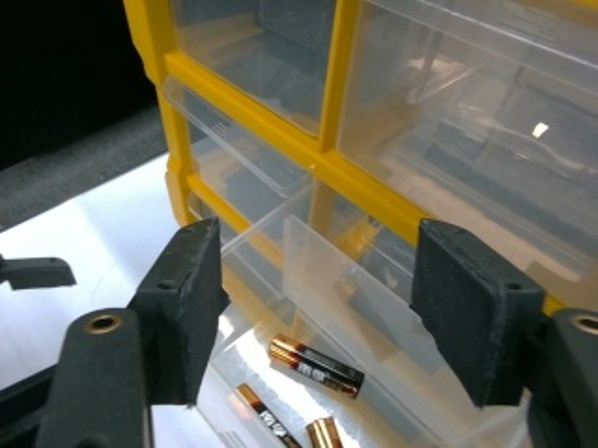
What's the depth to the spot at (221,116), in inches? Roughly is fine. 9 in
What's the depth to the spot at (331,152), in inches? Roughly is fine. 7 in
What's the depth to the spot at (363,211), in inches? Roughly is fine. 8 in
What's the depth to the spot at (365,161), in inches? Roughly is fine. 7 in
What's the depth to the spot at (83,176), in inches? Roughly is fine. 53 in
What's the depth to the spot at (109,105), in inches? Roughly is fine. 55 in
